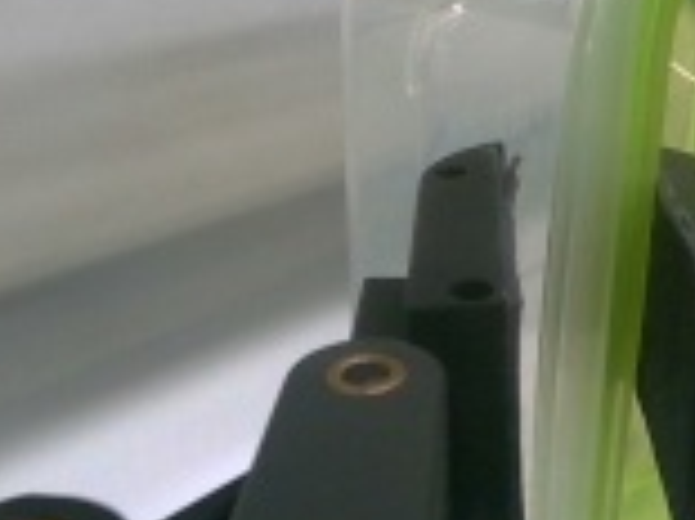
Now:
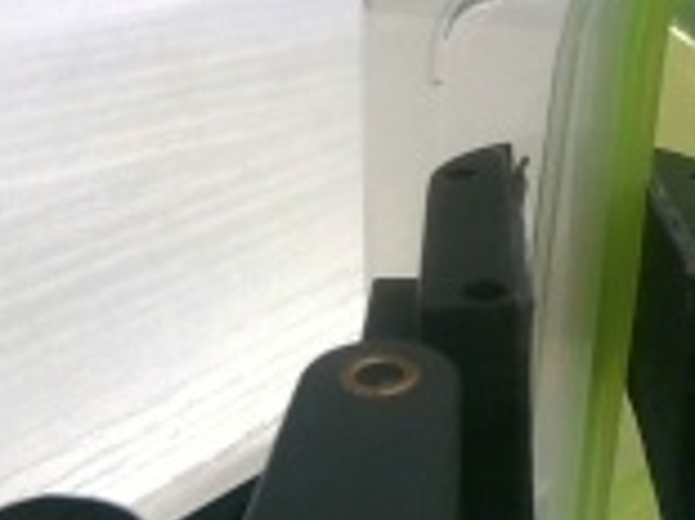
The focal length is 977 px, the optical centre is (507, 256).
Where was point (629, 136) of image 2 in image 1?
moved
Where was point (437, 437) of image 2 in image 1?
on the gripper
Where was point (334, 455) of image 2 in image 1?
on the gripper
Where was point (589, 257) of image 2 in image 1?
moved
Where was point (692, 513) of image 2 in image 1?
on the gripper
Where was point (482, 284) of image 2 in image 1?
on the gripper
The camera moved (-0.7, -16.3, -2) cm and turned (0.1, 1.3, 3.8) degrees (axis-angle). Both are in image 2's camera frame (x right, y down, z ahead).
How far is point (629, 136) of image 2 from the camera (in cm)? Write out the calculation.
In image 1: it moved, so can't triangulate
Estimated depth ≈ 10.0 cm
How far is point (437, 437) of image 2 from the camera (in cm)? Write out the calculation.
In image 1: it moves with the camera, so can't triangulate
Estimated depth ≈ 7.0 cm
